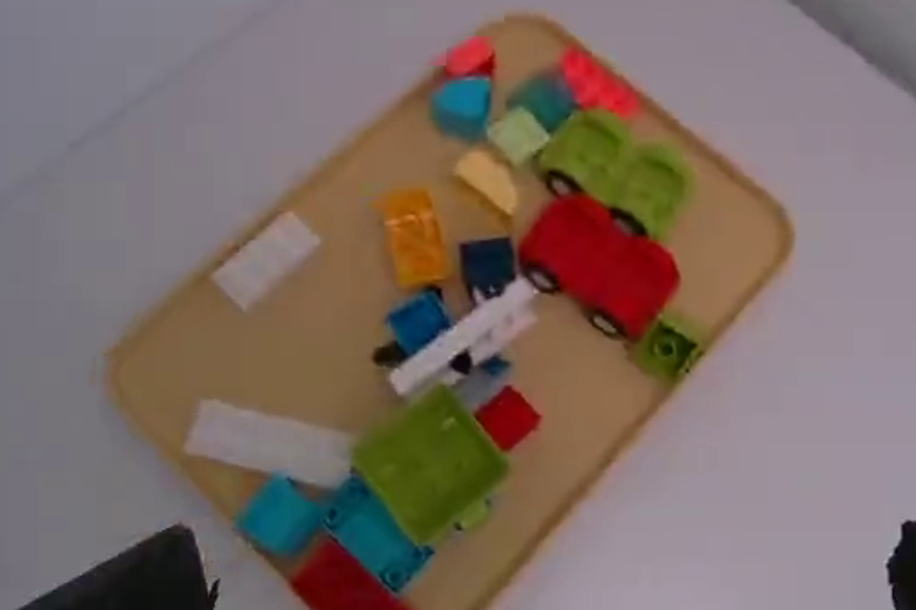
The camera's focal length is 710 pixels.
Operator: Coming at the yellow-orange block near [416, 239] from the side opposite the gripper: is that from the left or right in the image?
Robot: Left.
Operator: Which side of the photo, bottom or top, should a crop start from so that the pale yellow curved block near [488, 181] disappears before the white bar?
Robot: Top.
